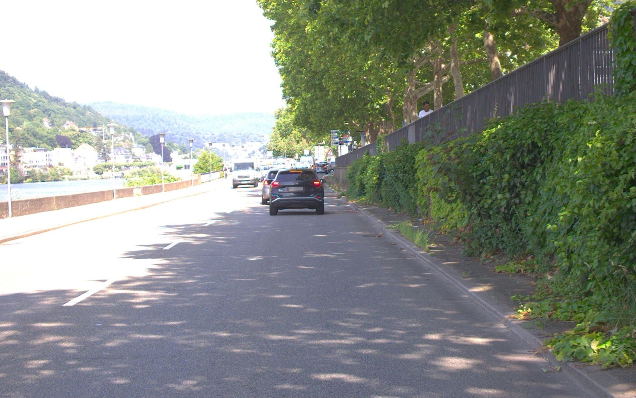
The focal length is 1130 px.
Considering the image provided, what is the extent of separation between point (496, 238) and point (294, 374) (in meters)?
8.12

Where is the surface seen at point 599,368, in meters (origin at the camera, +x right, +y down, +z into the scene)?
(1.98, 1.20, 7.92)

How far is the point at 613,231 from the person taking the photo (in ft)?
30.3

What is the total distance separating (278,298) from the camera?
43.4ft

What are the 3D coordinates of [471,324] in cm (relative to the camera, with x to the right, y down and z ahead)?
(150, 124, 1092)

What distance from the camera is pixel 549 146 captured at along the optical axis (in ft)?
42.0

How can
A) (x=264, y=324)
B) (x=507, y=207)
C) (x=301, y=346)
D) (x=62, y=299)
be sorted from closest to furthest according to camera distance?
1. (x=301, y=346)
2. (x=264, y=324)
3. (x=62, y=299)
4. (x=507, y=207)

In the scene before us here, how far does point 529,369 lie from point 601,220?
5.68ft

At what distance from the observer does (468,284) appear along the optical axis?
13696mm

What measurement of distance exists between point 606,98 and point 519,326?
2.52 meters

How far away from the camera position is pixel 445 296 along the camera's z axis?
13286 mm

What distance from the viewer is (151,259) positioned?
62.3ft

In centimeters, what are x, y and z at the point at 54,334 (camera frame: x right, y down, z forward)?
(-238, 126, 1035)

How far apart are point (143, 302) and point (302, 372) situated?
4.87 meters

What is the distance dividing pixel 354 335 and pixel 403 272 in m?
6.24

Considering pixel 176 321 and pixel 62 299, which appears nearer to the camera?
pixel 176 321

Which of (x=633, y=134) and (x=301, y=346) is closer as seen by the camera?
(x=633, y=134)

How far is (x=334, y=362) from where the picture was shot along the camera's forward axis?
887 cm

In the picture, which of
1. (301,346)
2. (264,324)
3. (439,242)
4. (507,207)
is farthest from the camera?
(439,242)

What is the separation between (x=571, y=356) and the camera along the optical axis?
8193 millimetres

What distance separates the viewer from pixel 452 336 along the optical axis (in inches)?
398

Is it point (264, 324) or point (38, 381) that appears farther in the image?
point (264, 324)

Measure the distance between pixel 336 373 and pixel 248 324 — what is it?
107 inches
